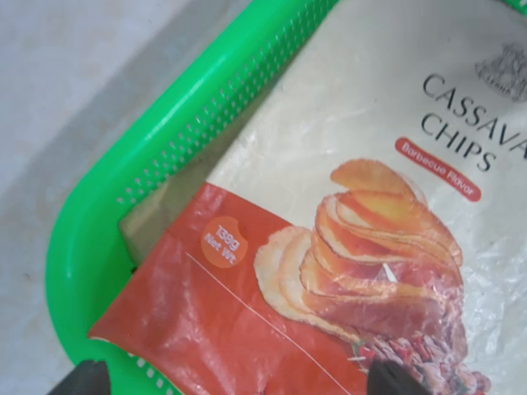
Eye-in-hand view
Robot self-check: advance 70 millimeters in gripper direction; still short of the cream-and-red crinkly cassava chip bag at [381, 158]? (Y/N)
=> Y
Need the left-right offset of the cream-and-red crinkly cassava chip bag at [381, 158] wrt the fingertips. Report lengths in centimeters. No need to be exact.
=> 8 centimeters to the right
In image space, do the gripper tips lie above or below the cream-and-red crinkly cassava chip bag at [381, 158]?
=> below
